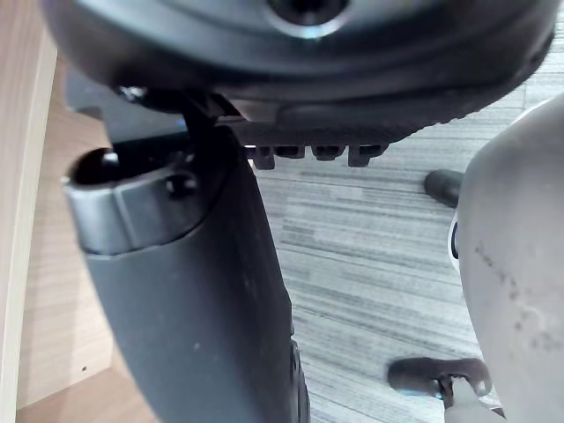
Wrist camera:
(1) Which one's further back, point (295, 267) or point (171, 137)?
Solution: Point (295, 267)
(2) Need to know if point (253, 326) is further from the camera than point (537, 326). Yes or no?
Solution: No
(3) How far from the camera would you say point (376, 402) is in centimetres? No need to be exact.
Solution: Roughly 58 centimetres
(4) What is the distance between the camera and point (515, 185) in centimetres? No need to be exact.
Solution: Roughly 15 centimetres
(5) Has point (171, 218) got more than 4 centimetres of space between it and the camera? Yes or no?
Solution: Yes
